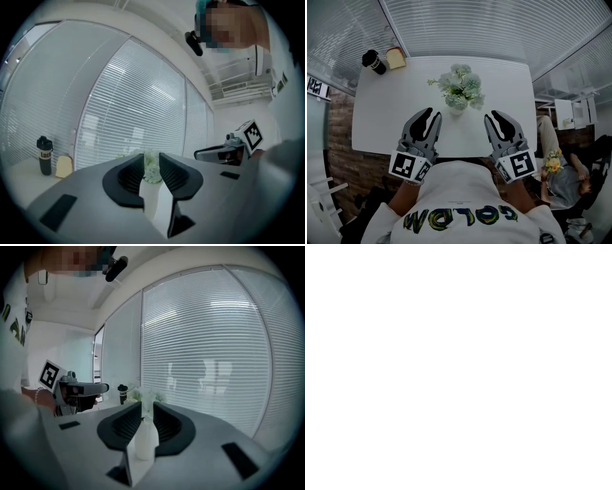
1. Measure the straight-line distance from the surface at (213, 381) to the surface at (113, 391).
130.8 cm
2. Measure the straight-line distance from the surface at (151, 366) to the surface at (133, 333).
50.8 cm
3. Measure the straight-line distance from the surface at (187, 327) to the surface at (167, 377).
44.1 cm
4. Depth difference? the surface at (151, 366) vs. the surface at (213, 381).
28.6 cm
5. What's farther from the viewpoint: the surface at (113, 391) or the surface at (167, 377)?
the surface at (113, 391)
